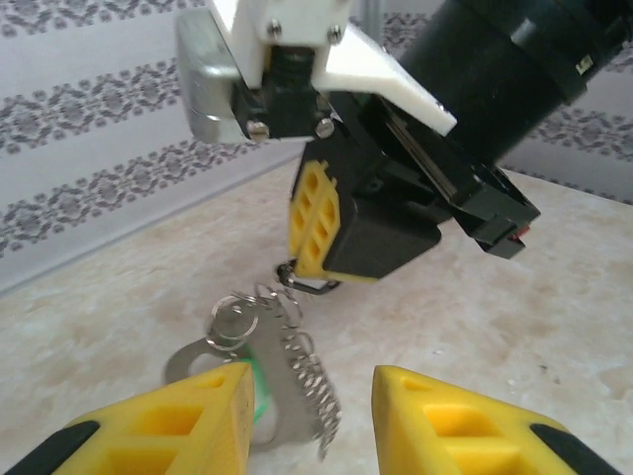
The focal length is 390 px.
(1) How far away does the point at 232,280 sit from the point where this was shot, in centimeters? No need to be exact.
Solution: 54 cm
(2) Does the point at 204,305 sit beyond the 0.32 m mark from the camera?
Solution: yes
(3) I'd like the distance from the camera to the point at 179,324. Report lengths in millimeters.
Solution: 480 mm
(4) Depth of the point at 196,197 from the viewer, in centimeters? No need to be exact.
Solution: 74 cm
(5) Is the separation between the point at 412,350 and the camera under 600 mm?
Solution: yes
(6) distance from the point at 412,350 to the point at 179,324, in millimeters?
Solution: 280 mm
